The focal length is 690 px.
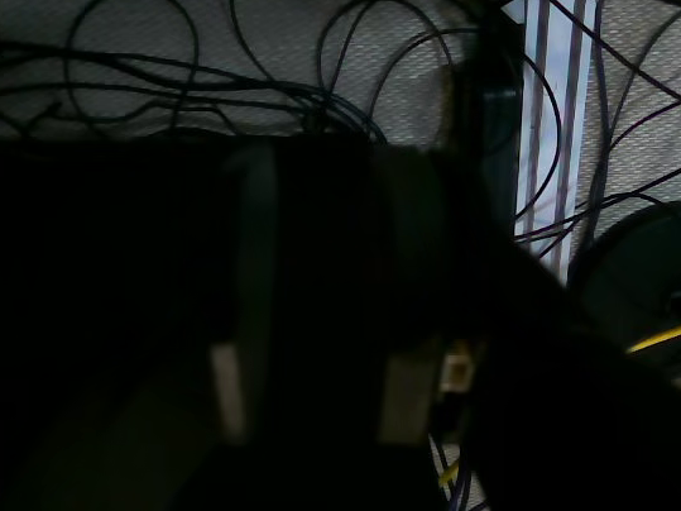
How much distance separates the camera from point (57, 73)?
65.4cm

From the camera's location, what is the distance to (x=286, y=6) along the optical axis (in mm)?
623

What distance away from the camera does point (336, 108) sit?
2.189 feet

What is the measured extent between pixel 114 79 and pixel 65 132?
0.077 m

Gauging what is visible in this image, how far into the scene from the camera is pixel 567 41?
59.8cm

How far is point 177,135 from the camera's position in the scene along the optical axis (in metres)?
0.683

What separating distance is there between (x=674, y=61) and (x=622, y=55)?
55mm

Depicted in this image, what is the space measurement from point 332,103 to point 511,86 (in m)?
0.169

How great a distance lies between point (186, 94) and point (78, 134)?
4.66 inches

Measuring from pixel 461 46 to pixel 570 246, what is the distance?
23.6 centimetres

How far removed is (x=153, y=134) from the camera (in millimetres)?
684

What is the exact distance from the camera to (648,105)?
0.670 metres

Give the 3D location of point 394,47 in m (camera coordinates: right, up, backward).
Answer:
(0.051, 0.195, -0.639)

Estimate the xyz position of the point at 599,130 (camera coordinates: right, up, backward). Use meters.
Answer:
(0.255, 0.123, -0.673)

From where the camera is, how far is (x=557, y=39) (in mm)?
597

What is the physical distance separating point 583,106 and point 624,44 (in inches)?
2.97

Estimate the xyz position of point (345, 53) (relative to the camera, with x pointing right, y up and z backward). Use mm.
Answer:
(5, 191, -643)

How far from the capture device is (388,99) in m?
0.662
